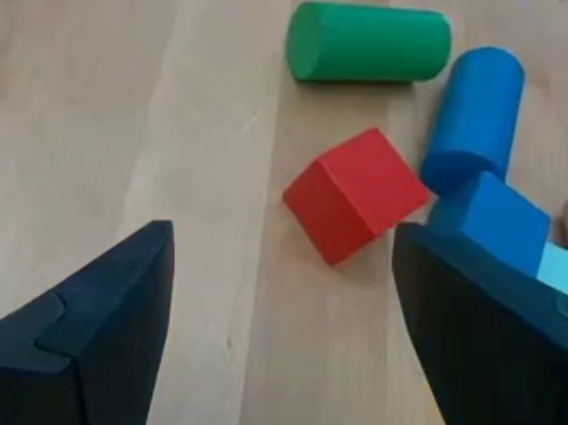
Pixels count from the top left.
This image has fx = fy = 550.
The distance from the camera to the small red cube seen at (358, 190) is 0.169 m.
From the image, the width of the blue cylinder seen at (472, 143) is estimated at 0.029 m.
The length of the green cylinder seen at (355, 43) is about 0.066 m.
